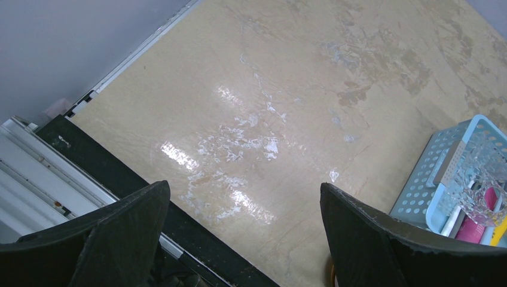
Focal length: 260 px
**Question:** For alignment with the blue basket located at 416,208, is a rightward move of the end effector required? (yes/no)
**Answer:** yes

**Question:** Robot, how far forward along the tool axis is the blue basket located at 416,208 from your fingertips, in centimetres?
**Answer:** 9.8 cm

